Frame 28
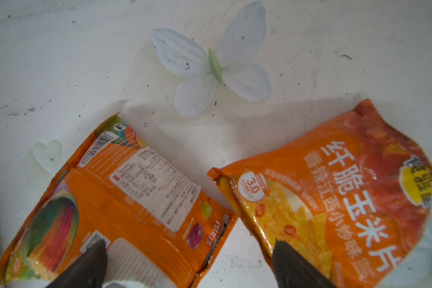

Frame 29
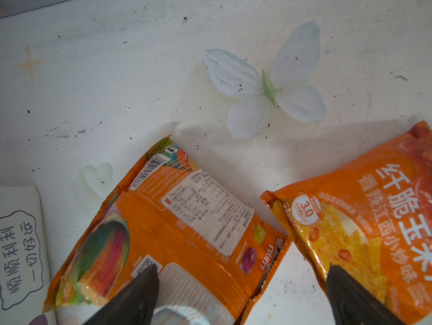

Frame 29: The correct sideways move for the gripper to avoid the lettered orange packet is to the left.
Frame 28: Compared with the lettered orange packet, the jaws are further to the left in the image.
